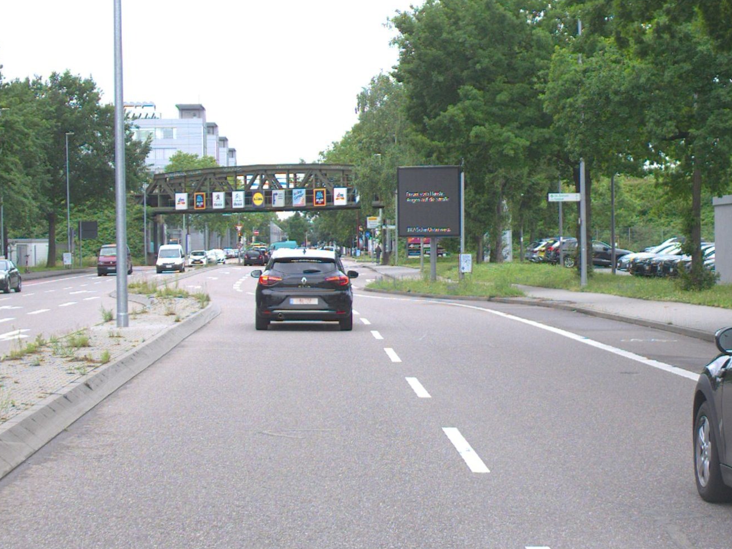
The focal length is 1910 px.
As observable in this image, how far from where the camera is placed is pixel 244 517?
10.6 meters

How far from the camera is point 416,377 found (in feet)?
71.9

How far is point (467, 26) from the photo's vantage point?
67.0m

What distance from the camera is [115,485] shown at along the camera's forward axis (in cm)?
1200

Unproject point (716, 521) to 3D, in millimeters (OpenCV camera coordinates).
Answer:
(1983, 1387, 10828)

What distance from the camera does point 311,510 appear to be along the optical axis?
36.0 feet

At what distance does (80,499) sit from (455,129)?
2210 inches

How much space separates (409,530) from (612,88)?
38.7 meters

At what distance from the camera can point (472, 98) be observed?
223 ft

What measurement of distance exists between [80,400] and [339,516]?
6.08m

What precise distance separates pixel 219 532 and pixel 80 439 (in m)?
4.85

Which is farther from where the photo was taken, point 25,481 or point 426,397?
point 426,397

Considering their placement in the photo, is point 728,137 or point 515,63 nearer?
point 728,137

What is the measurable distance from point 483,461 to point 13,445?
3.26 m

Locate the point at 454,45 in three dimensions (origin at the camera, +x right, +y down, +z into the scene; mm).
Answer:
(3109, -8005, 67342)

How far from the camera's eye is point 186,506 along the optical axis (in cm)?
1108

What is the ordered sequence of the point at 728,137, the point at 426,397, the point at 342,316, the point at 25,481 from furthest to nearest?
the point at 728,137 → the point at 342,316 → the point at 426,397 → the point at 25,481

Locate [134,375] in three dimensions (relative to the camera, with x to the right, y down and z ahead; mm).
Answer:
(-2467, 1065, 20378)

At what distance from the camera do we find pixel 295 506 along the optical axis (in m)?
11.1

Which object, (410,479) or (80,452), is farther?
(80,452)

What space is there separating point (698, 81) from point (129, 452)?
35487 millimetres

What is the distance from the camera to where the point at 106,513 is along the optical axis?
10782 mm

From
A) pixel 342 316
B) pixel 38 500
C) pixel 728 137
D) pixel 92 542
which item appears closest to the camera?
pixel 92 542
